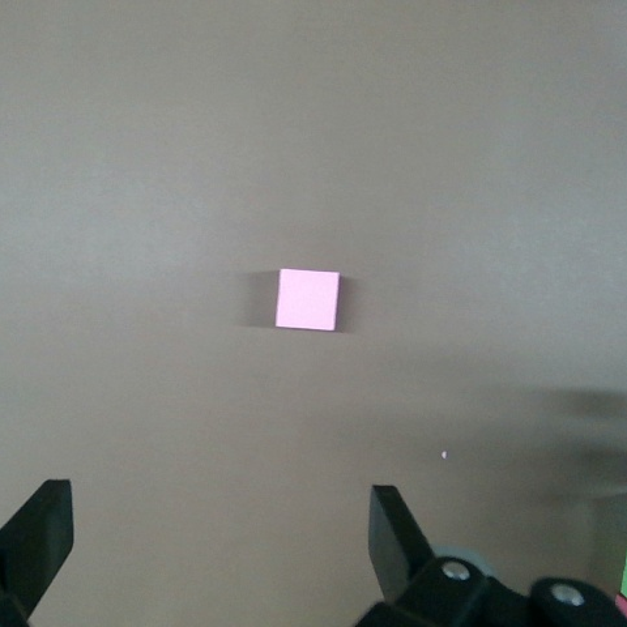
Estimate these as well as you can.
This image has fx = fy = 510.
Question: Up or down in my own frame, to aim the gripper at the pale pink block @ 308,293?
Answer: Up

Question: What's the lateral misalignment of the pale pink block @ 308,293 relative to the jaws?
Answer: Right by 6.7 cm

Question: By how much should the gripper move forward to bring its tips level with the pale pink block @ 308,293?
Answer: Approx. 36.7 cm

